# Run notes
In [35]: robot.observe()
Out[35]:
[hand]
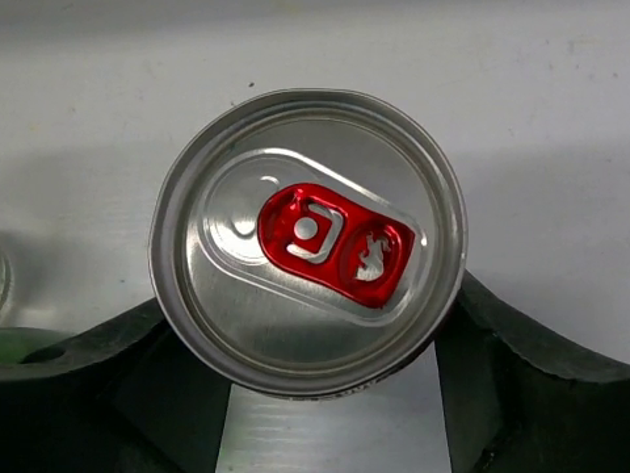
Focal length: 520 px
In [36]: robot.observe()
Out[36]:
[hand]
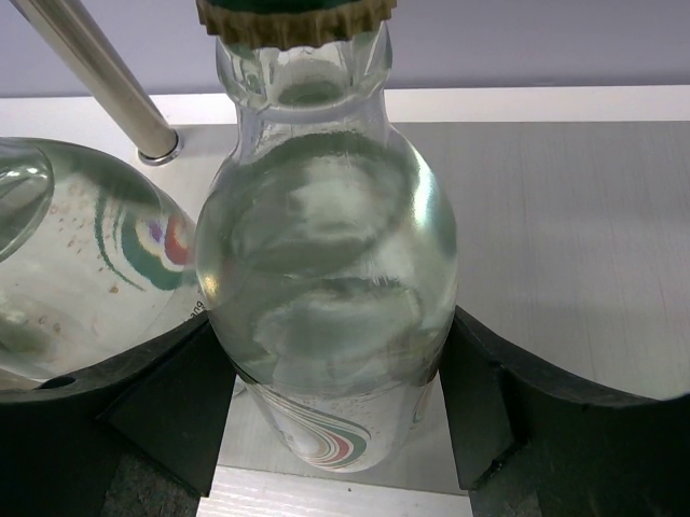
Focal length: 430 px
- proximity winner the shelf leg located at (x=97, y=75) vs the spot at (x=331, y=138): the spot at (x=331, y=138)
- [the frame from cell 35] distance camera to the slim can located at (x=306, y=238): 97 mm
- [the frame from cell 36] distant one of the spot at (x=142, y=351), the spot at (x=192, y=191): the spot at (x=192, y=191)
